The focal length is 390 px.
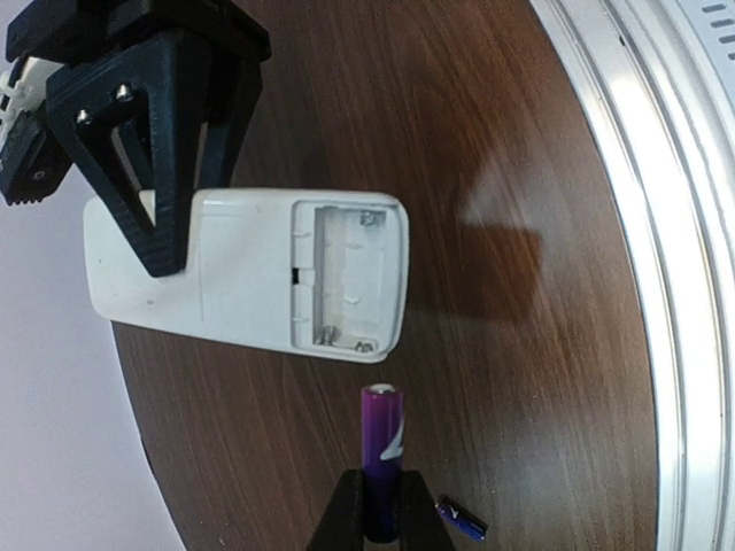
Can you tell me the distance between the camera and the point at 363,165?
0.862ft

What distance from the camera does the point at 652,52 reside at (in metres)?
0.15

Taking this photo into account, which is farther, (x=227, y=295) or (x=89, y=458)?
(x=89, y=458)

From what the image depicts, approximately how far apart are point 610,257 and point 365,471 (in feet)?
0.57

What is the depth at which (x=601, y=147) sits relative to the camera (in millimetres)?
182

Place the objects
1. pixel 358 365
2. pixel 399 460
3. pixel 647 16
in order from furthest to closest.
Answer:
pixel 358 365
pixel 647 16
pixel 399 460

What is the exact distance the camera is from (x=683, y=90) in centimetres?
14.9

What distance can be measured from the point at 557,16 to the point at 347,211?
0.20 meters

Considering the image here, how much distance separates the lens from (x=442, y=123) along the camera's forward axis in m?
0.23

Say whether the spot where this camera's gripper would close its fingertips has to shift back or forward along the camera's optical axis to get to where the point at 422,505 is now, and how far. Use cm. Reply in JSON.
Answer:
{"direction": "back", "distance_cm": 2.0}

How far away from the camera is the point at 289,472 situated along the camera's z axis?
1.109 ft

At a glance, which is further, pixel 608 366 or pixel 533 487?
pixel 533 487

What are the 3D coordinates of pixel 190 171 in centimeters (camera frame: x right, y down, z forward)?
(-6.0, -3.7, 11.0)

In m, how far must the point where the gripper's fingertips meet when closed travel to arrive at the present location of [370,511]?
0.008

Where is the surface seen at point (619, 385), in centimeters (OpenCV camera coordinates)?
(13.9, 5.6, 18.8)

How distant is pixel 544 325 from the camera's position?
210mm

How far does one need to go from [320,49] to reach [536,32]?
0.17 m

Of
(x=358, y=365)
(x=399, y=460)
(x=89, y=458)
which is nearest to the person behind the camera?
(x=399, y=460)

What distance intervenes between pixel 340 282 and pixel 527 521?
0.22 m

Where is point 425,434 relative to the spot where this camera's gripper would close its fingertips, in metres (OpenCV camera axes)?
(0.033, 0.051, 0.164)

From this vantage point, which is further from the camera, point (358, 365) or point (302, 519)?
point (302, 519)

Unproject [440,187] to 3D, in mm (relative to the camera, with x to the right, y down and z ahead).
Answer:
(39, -62, 235)

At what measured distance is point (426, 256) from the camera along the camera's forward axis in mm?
245

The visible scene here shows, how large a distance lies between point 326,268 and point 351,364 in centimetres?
17.5

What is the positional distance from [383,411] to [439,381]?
0.566 ft

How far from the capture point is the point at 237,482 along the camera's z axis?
0.39 metres

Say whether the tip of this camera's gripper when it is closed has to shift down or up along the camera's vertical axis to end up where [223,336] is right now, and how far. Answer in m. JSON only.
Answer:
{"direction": "up", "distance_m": 0.036}
